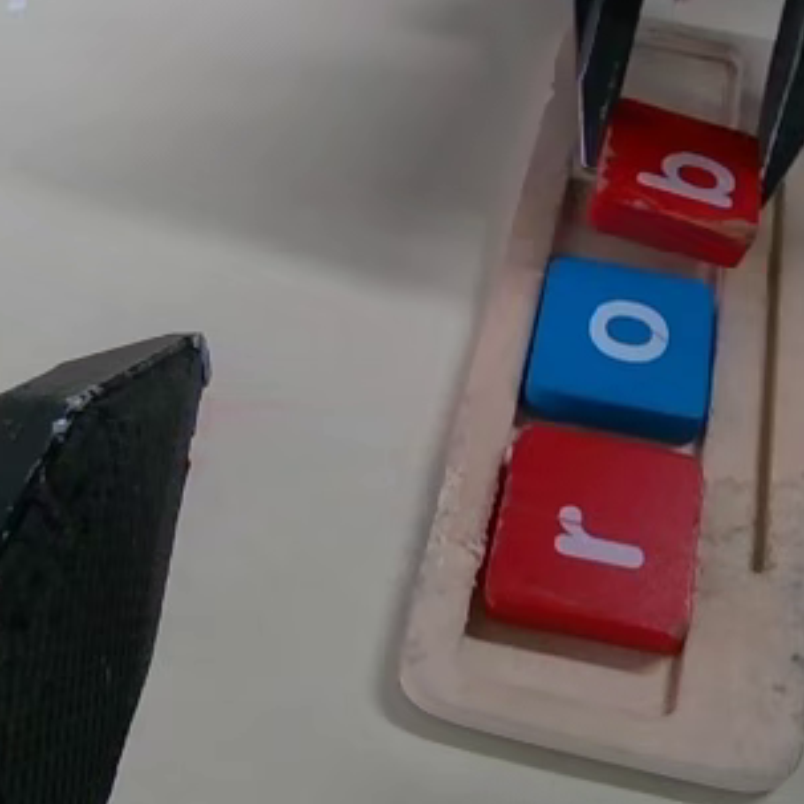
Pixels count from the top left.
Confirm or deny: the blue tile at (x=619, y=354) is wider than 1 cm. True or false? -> true
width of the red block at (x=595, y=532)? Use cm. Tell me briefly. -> The red block at (x=595, y=532): about 3.0 cm.
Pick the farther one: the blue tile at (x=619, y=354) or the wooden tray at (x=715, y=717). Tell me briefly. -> It would be the blue tile.
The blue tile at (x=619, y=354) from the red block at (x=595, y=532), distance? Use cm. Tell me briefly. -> roughly 3.5 cm
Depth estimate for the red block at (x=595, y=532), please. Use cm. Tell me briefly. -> It's about 15.9 cm away.
